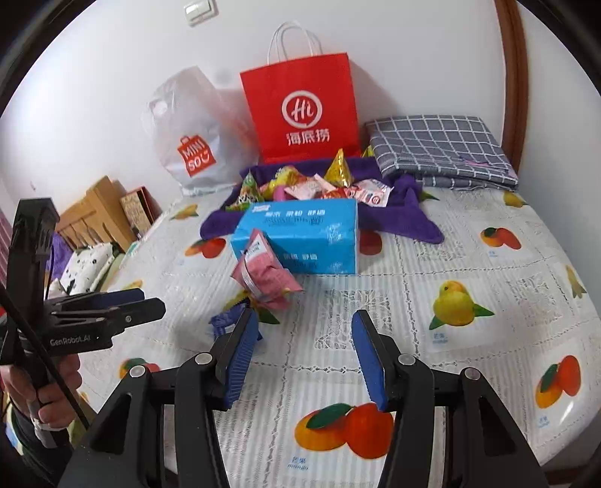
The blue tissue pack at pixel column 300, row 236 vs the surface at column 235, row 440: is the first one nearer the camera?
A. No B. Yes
A
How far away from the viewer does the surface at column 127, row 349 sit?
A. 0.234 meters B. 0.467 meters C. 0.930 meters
A
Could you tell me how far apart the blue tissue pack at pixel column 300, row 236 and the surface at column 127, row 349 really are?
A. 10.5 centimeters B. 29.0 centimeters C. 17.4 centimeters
B
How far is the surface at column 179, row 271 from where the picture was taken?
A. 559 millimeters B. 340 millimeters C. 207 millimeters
B
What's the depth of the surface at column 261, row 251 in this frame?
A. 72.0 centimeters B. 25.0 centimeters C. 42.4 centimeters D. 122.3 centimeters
B
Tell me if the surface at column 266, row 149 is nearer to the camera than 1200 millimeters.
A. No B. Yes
B
